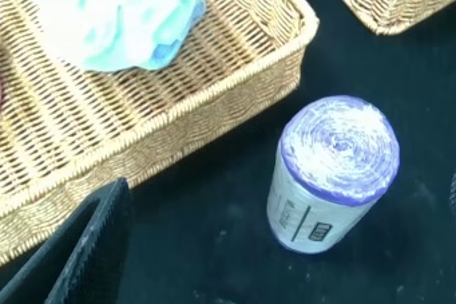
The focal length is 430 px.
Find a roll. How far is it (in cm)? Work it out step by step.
Location: (337, 147)
Edges: (283, 132), (366, 210)
Span in pixels = √((366 − 283)² + (210 − 132)²) = 114 px
Physical span ≈ 6.1 cm
Distance = focal length × physical span ÷ span in pixels = 430 × 6.1 ÷ 114 = 23.0 cm
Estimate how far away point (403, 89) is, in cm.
38.6
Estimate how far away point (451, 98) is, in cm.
38.8
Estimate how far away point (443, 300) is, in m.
0.322
